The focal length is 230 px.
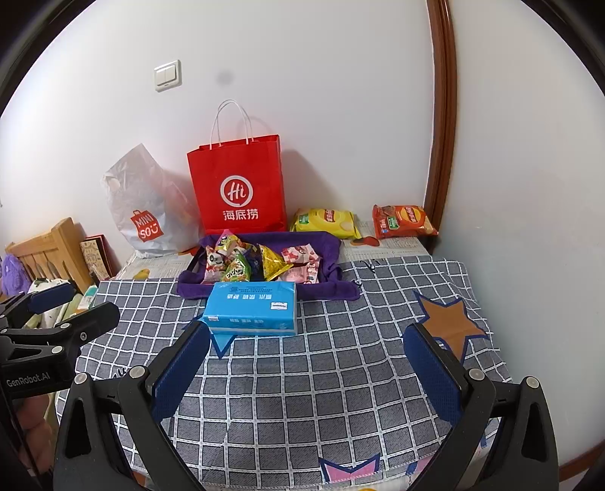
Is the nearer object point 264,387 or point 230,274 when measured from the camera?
point 264,387

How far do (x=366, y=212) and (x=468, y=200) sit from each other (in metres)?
0.326

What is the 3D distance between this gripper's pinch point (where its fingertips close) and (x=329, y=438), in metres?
0.237

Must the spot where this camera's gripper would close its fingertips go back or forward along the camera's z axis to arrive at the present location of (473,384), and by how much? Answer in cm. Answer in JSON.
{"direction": "back", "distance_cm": 7.3}

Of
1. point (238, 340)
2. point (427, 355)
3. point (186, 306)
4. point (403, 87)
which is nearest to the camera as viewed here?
point (427, 355)

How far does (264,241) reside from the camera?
60.6 cm

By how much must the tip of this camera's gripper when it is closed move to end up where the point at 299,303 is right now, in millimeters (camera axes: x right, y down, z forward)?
(-17, 54, 319)

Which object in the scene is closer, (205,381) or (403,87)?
(205,381)

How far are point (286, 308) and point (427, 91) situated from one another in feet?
2.327

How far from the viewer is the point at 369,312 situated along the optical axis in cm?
41.7

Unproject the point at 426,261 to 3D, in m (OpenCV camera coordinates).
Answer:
(0.299, 0.012, 0.533)

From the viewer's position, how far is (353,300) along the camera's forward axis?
1.467 ft

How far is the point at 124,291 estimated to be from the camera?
45.1 centimetres

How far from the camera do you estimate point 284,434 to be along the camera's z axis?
24.7cm

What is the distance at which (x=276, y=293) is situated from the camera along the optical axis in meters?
0.387

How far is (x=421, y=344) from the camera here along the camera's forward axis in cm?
8.8

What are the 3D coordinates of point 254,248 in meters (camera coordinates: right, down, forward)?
(-0.123, -0.020, 0.535)

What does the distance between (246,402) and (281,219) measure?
0.435 meters

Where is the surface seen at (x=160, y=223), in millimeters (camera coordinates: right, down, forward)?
(-387, -90, 523)

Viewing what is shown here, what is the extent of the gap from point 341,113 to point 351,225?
12.65 inches

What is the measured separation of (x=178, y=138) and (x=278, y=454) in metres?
0.770

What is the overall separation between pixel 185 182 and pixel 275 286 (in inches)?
18.94

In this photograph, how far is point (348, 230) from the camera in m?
0.621

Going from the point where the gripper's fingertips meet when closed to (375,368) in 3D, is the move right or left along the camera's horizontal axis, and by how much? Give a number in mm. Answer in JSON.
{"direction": "right", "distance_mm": 105}

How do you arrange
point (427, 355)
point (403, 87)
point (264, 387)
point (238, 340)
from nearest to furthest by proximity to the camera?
point (427, 355)
point (264, 387)
point (238, 340)
point (403, 87)

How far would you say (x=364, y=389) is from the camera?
0.961ft

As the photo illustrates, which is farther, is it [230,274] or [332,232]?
[332,232]
